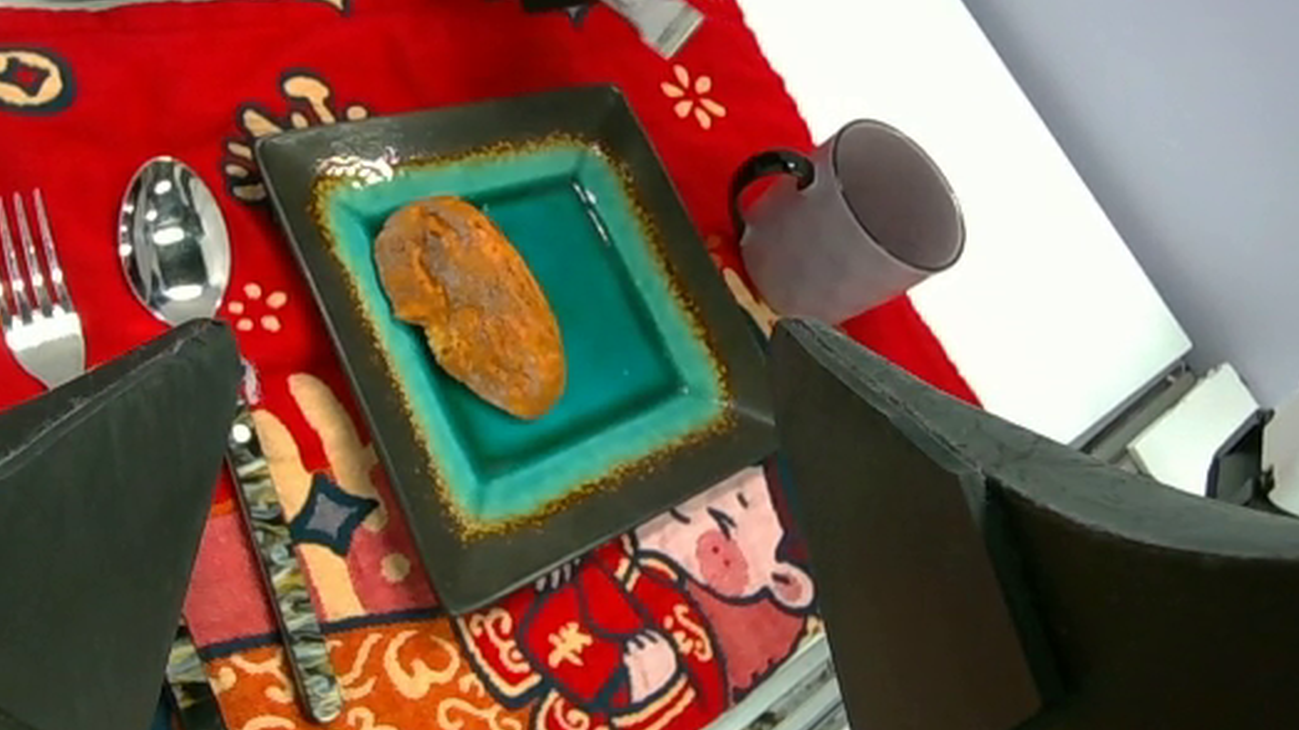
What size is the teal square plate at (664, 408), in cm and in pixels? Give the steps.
Real size ≈ 20.4 cm
Edge pixels: (447, 110), (625, 531)
Apparent size = √((625 - 447)² + (531 - 110)²) = 457 px
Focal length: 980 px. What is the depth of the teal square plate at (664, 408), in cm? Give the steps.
Distance from the camera = focal length × real size / apparent size = 980 × 20.4 / 457 = 43.7 cm
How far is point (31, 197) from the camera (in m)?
0.354
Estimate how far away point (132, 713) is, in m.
0.110
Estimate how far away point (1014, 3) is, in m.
0.815
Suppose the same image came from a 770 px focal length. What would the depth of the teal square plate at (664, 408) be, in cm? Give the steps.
Distance from the camera = focal length × real size / apparent size = 770 × 20.4 / 457 = 34.4 cm
